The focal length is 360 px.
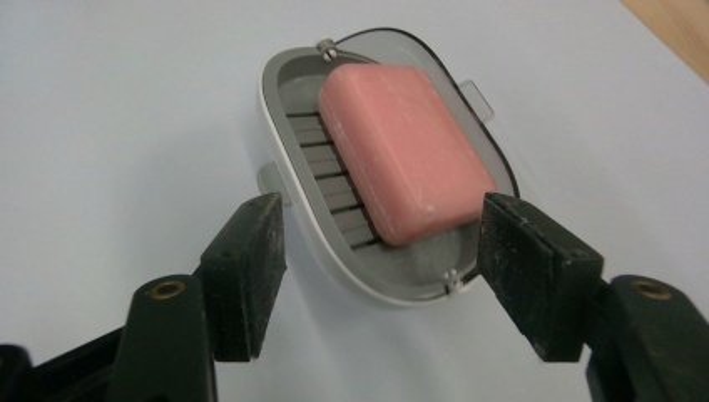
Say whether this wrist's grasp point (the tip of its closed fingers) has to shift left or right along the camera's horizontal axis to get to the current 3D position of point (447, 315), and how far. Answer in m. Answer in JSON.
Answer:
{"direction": "right", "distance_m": 0.036}

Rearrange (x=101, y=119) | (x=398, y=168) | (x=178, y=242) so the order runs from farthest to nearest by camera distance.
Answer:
(x=101, y=119)
(x=178, y=242)
(x=398, y=168)

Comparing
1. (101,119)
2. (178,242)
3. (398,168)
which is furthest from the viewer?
(101,119)

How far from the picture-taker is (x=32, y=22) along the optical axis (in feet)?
0.820

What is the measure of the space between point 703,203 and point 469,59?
15.0 centimetres

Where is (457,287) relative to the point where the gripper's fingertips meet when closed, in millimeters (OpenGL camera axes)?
(26, -23, -11)

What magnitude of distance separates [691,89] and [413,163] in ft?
0.671

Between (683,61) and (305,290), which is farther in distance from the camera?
(683,61)

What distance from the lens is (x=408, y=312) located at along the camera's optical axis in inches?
6.91

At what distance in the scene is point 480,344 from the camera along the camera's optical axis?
169mm

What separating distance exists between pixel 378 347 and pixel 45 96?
25.1 cm

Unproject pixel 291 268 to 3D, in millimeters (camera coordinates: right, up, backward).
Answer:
(-31, -35, -184)

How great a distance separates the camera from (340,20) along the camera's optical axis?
0.802 ft

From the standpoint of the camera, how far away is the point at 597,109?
21.5 cm

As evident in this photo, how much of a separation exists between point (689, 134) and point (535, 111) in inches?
3.41

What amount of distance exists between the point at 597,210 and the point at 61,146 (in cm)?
30.6

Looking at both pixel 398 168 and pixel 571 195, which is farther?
pixel 571 195

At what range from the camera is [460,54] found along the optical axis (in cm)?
23.2

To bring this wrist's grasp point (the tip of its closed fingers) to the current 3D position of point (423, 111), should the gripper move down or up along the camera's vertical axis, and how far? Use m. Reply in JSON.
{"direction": "up", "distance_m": 0.045}

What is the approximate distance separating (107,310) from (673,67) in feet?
1.156

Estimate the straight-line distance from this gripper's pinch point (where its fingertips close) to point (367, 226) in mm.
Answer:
31

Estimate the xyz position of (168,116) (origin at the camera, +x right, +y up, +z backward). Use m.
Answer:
(-0.113, 0.051, -0.219)

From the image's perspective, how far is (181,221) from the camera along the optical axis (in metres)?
0.195

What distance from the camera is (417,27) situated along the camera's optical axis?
0.241 metres

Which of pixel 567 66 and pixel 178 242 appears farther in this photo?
pixel 567 66

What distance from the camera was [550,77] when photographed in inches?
8.83

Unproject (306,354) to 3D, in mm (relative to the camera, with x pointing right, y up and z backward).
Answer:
(-22, -72, -170)
